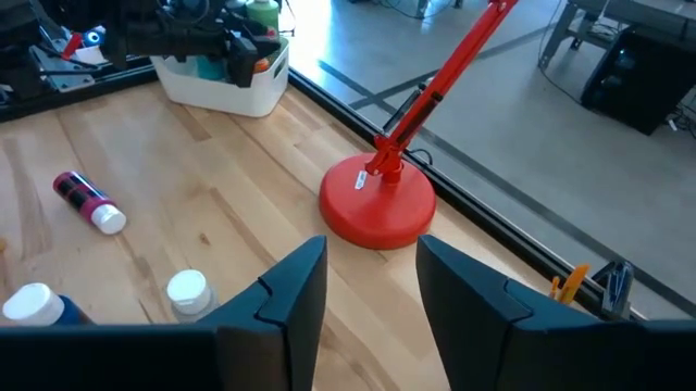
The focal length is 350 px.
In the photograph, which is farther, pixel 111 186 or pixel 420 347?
pixel 111 186

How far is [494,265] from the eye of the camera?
40.8 cm

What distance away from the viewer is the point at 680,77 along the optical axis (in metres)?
1.90

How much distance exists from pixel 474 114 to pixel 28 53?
6.853 feet

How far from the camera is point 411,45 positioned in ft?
9.11

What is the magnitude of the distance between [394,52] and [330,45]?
1.606ft

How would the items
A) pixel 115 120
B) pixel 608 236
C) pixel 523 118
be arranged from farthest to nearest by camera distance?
pixel 523 118 > pixel 608 236 > pixel 115 120

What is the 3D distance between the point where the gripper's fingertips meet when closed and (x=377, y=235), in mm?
292

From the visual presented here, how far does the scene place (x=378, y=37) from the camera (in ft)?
9.29

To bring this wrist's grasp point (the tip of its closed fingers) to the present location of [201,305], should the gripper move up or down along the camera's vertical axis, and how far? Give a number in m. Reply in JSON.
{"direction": "down", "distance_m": 0.066}

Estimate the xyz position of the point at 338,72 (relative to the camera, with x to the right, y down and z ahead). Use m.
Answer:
(-0.051, -0.814, 2.400)

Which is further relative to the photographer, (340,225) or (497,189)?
(497,189)

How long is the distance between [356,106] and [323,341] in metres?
1.90

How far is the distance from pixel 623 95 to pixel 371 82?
1.54 metres

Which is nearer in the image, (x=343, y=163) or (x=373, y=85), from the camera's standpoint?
(x=343, y=163)

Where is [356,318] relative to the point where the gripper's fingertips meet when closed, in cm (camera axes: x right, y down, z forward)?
(-0.1, 10.8, 24.4)

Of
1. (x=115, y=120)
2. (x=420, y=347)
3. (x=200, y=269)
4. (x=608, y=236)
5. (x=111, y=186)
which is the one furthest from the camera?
(x=608, y=236)

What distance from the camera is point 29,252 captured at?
0.37 m

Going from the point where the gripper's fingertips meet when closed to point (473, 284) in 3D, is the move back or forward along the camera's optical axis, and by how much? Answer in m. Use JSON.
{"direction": "back", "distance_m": 0.037}

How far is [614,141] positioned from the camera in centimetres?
206.7

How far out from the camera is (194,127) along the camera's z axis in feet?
1.78

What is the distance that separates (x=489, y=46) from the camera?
2854mm

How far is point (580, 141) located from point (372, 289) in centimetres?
217.6

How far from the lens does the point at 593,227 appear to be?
1598 mm

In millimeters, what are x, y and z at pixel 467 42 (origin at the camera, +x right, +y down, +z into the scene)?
(128, -158, 372)

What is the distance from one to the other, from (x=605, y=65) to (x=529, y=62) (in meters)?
0.63

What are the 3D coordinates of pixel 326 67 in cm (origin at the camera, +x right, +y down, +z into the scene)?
(-13.4, -85.2, 242.3)
